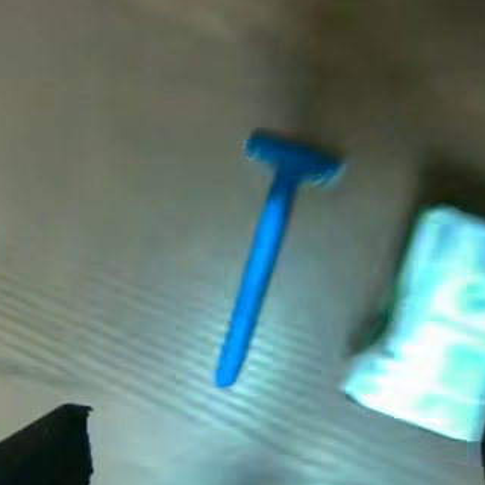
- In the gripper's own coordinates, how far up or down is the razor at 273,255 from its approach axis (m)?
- down 0.03 metres
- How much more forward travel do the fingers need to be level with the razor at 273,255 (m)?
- 0.13 metres
